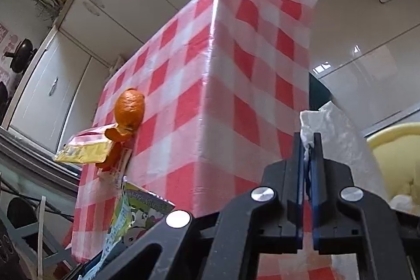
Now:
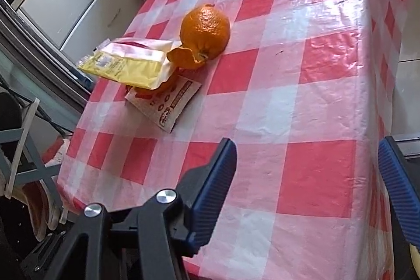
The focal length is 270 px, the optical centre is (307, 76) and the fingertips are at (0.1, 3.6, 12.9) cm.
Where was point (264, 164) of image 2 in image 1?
[157, 193]
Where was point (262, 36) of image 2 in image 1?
[159, 102]
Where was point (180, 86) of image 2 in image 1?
[122, 155]
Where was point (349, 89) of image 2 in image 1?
[193, 126]
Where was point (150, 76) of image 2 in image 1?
[100, 153]
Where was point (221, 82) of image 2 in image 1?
[141, 144]
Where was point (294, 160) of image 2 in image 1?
[169, 185]
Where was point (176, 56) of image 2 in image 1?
[109, 134]
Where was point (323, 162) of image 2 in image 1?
[179, 182]
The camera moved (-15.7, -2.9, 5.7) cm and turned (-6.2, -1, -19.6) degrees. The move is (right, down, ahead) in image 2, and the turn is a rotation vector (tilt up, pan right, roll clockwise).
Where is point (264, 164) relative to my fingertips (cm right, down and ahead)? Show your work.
Same point in image 1: (157, 193)
Lens distortion: too large to triangulate
Depth ~ 20.2 cm
Right of the camera ~ -3.4 cm
Down from the camera ~ 6.9 cm
From the fingertips = (right, down, depth) - fingertips = (-3.4, 6.9, 20.2) - (0.1, 3.6, 12.9) = (-3.5, 3.3, 7.3) cm
Between the fingers? no
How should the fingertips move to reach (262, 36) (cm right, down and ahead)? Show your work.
Same point in image 1: (159, 102)
Lens distortion: too large to triangulate
Depth ~ 30.3 cm
Right of the camera ~ -5.2 cm
Down from the camera ~ -4.6 cm
From the fingertips = (right, down, depth) - fingertips = (-5.2, -4.6, 30.3) - (0.1, 3.6, 12.9) = (-5.3, -8.2, 17.4) cm
Between the fingers? no
